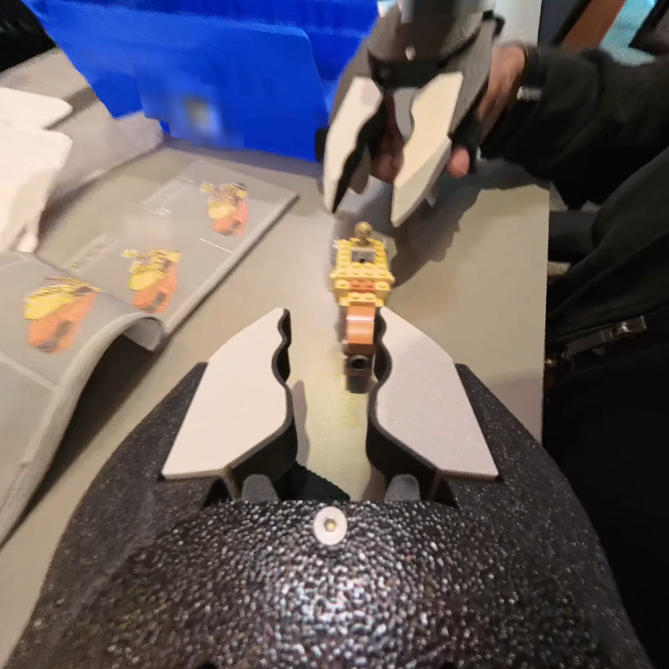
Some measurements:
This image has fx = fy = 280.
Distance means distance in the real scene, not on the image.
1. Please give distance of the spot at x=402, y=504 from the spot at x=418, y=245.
~235 millimetres.
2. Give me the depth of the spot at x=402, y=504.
~53 millimetres.
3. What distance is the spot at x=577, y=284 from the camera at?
~225 millimetres.
